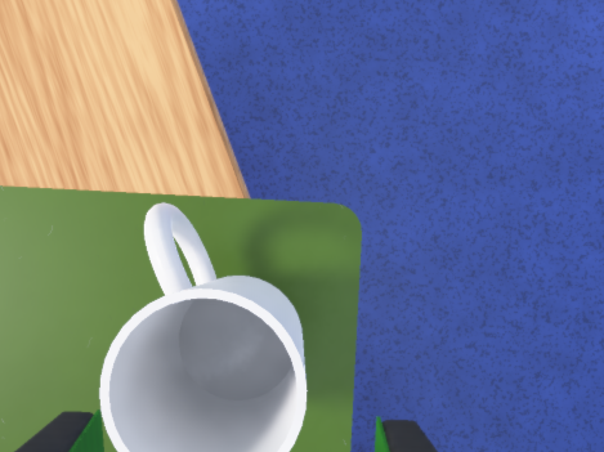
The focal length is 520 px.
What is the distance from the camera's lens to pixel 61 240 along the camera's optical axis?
27.1 cm

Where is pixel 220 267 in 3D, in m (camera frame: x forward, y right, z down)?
(0.271, -0.042, 0.022)

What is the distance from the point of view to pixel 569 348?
93.4 cm

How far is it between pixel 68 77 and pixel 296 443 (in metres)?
0.227

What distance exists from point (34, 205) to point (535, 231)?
2.866ft

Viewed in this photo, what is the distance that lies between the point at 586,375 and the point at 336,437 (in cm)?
83.8

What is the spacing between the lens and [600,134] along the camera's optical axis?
955 millimetres

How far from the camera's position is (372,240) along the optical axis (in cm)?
94.1

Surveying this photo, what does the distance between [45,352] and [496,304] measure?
0.827m

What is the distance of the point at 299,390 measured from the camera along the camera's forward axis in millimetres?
165

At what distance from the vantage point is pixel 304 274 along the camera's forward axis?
27.1 centimetres

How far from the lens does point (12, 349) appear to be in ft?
0.877

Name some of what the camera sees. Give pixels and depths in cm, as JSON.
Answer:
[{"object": "mug", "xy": [204, 372], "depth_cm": 26.4}]

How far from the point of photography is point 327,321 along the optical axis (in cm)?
27.0

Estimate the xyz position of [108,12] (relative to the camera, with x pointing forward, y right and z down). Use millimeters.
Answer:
(278, -103, -113)
